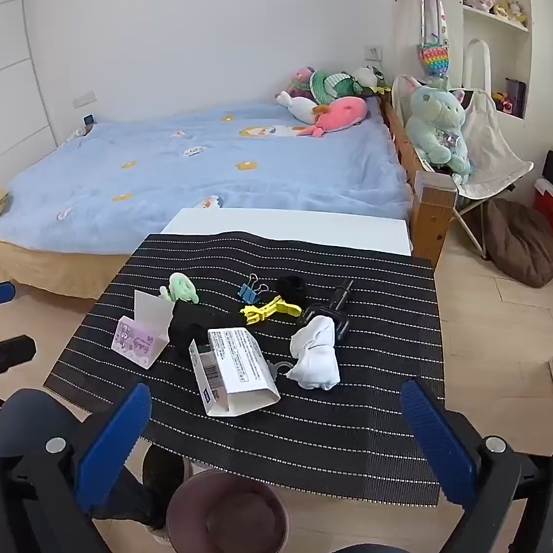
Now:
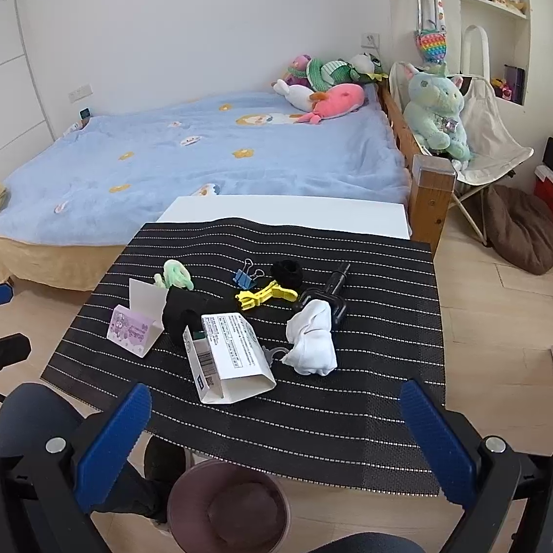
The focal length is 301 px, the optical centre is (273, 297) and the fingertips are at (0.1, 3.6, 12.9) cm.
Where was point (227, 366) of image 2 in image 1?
[233, 380]
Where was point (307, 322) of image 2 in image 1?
[311, 338]
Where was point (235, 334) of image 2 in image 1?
[241, 349]
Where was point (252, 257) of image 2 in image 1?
[257, 272]
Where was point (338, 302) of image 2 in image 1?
[341, 318]
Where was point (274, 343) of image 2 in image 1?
[278, 357]
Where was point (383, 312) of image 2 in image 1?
[385, 327]
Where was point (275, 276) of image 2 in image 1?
[279, 291]
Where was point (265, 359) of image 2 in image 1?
[269, 373]
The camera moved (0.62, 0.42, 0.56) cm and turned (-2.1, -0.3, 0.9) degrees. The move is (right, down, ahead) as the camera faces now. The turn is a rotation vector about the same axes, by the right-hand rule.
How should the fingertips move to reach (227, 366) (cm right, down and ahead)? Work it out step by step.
Match in image 1: (233, 380)
Lens distortion: small
Without the rotation = (233, 380) rotated by (2.1, 0.3, -0.9) degrees = (236, 369)
Shift in x = 236 - 227 = 9 px, too small to triangulate
Estimated depth ≈ 21.8 cm
Right of the camera = (x - centre x) · depth / focal length = (227 - 273) · 21.8 / 301 = -3.3 cm
Down from the camera = (y - centre y) · depth / focal length = (366 - 297) · 21.8 / 301 = 5.0 cm
Offset = (right, down, depth) - fingertips = (-3.3, 5.0, 21.8) - (0.1, 3.6, 12.9) = (-3.4, 1.4, 8.9) cm
If I closed now, would that point be between the fingertips? no
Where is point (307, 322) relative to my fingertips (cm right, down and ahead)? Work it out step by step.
Match in image 1: (311, 338)
Lens distortion: small
Without the rotation = (311, 338) rotated by (2.1, 0.3, -0.9) degrees = (313, 326)
Shift in x = 313 - 307 = 6 px, too small to triangulate
Estimated depth ≈ 25.2 cm
Right of the camera = (x - centre x) · depth / focal length = (307 - 273) · 25.2 / 301 = 2.8 cm
Down from the camera = (y - centre y) · depth / focal length = (322 - 297) · 25.2 / 301 = 2.1 cm
Offset = (right, down, depth) - fingertips = (2.8, 2.1, 25.2) - (0.1, 3.6, 12.9) = (2.7, -1.5, 12.3) cm
If I closed now, would that point be between the fingertips? no
